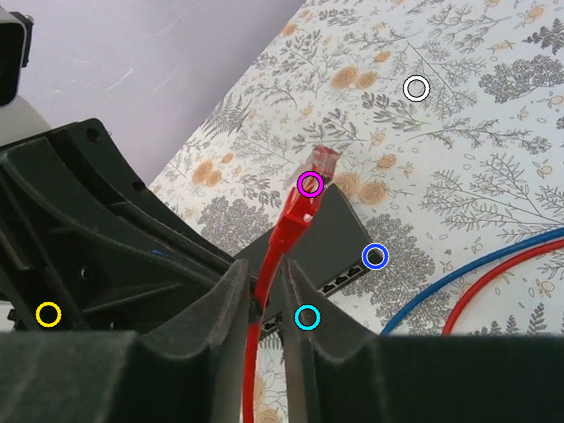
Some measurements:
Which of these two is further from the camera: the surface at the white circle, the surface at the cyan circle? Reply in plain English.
Of the surface at the white circle and the surface at the cyan circle, the camera is farther from the surface at the white circle.
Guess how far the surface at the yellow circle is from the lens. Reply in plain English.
The surface at the yellow circle is at a depth of 17.1cm.
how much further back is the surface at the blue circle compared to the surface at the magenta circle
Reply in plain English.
The depth of the surface at the blue circle exceeds that of the surface at the magenta circle by 24.5cm.
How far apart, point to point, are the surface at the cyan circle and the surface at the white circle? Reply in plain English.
The surface at the cyan circle and the surface at the white circle sit about 42.6cm from each other.
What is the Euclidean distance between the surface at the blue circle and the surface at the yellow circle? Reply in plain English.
A string stretched from the surface at the blue circle to the surface at the yellow circle would measure 26.6cm.
